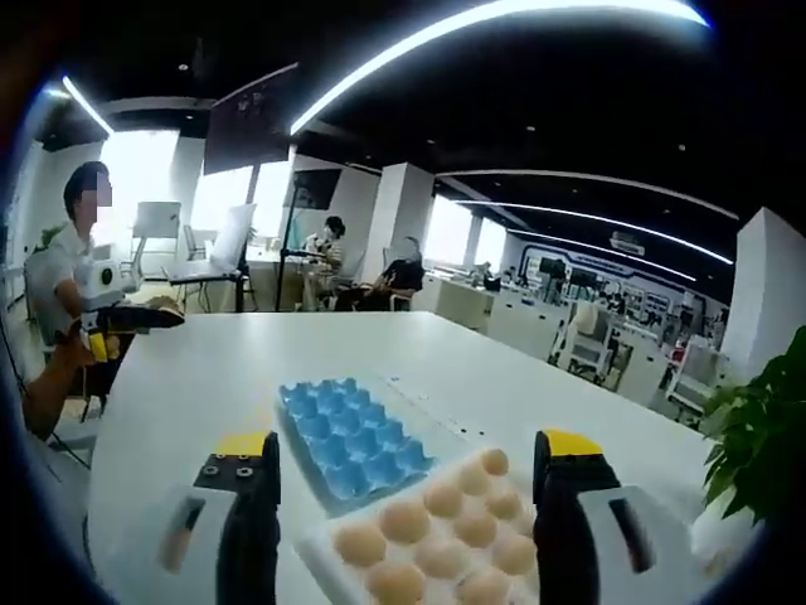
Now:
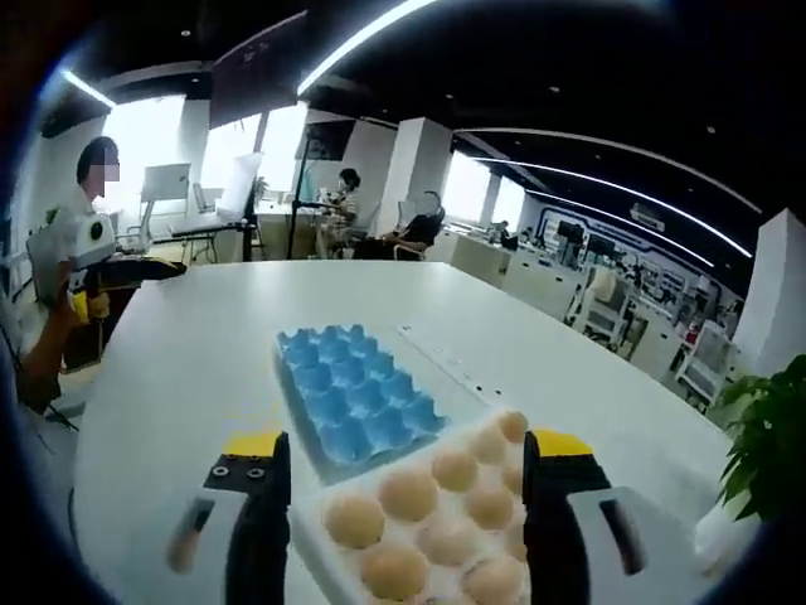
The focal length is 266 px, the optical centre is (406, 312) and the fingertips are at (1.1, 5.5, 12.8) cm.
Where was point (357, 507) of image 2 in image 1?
[361, 534]
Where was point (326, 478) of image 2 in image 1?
[332, 511]
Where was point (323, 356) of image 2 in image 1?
[321, 407]
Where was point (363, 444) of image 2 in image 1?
[362, 483]
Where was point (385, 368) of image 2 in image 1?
[378, 417]
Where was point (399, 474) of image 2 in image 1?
[397, 505]
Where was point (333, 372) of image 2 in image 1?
[331, 422]
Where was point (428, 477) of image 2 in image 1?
[421, 507]
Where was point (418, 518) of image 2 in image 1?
[414, 541]
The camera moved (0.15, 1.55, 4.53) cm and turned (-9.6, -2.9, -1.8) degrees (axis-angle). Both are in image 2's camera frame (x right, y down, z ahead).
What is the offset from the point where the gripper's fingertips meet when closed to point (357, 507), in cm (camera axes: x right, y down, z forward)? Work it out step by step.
Same point in image 1: (361, 534)
Lens distortion: too large to triangulate
Depth ~ 16.0 cm
Right of the camera ~ -3.8 cm
Down from the camera ~ 14.8 cm
Offset = (right, down, depth) - fingertips = (-3.8, 14.8, 16.0) - (1.1, 5.5, 12.8) = (-4.9, 9.3, 3.2) cm
Is that point where the fingertips would close? no
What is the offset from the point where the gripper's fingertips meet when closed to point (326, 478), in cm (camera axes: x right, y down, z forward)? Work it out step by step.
Same point in image 1: (332, 511)
Lens distortion: too large to triangulate
Depth ~ 21.1 cm
Right of the camera ~ -7.7 cm
Down from the camera ~ 15.9 cm
Offset = (right, down, depth) - fingertips = (-7.7, 15.9, 21.1) - (1.1, 5.5, 12.8) = (-8.8, 10.4, 8.3) cm
Is that point where the fingertips would close? no
